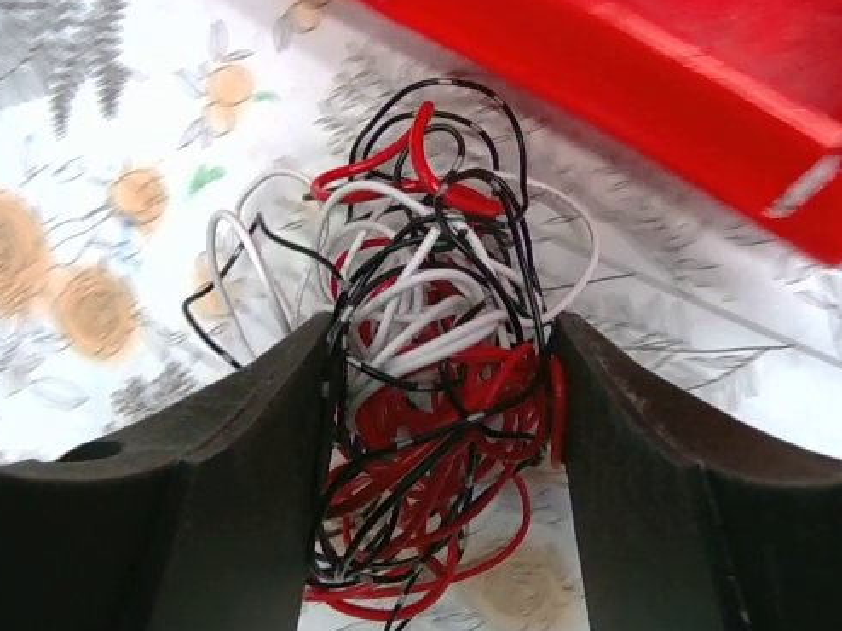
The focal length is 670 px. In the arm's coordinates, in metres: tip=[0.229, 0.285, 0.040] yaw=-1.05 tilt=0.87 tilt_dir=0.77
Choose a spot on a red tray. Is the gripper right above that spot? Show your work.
Red tray: pixel (761, 2)
Spot straight below the gripper: (446, 330)
Error right in the picture ≈ 0.067 m
Error up in the picture ≈ 0.075 m
Picture right, in the arm's axes = (cos(yaw), sin(yaw)) = (cos(-1.05), sin(-1.05)) = (0.498, -0.867)
Picture up, in the arm's axes = (-sin(yaw), cos(yaw)) = (0.867, 0.498)
Move = error right × picture right + error up × picture up = 0.067 × (0.498, -0.867) + 0.075 × (0.867, 0.498) = (0.098, -0.021) m
Target = tip + move = (0.229, 0.285) + (0.098, -0.021) = (0.327, 0.264) m
Length of the move = √(0.098² + (-0.021)²) = 0.100 m
Lined up (within 0.02 m)? 0.100 ≥ 0.02, so no
